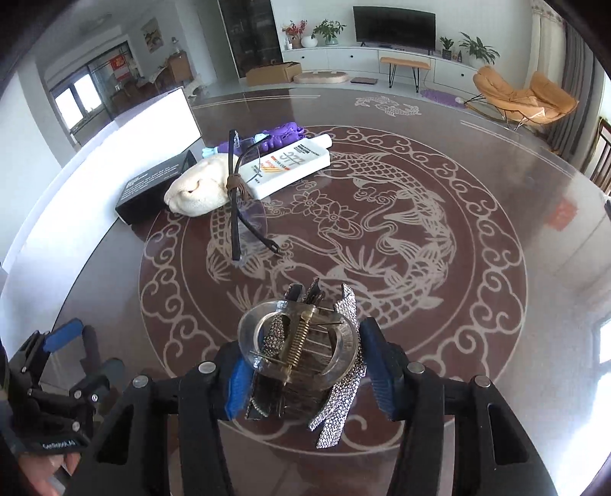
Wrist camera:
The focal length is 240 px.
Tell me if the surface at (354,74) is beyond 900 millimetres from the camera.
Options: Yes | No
Yes
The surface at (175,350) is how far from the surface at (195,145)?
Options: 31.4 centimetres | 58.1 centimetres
31.4 centimetres
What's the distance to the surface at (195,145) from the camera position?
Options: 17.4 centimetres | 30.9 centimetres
30.9 centimetres
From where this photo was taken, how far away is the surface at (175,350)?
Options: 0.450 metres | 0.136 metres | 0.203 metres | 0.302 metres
0.136 metres
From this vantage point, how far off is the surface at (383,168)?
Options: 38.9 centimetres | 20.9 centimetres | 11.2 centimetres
20.9 centimetres
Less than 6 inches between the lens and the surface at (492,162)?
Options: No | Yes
No
